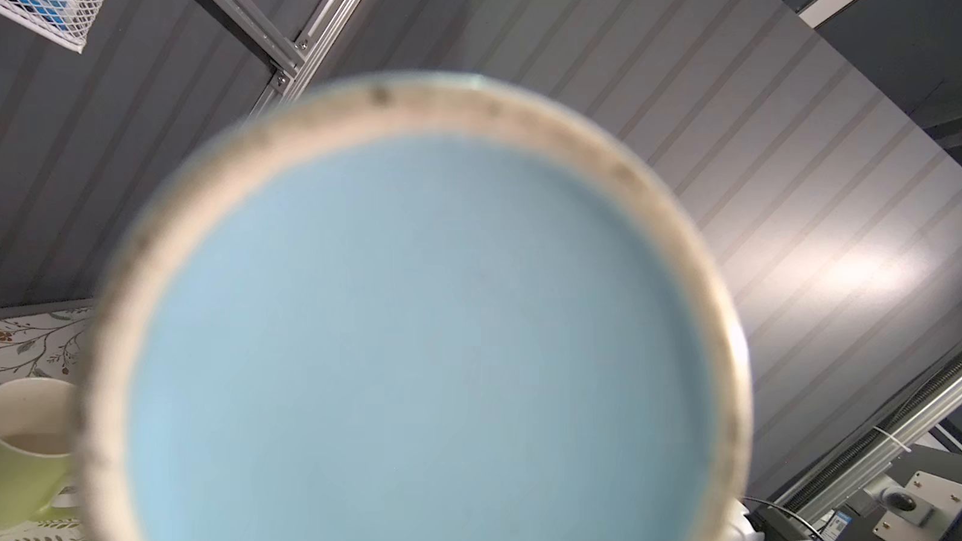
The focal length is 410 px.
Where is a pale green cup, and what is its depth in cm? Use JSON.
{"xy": [10, 468], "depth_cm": 31.2}
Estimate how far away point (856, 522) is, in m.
0.627
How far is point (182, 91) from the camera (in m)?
0.523
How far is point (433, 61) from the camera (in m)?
0.623
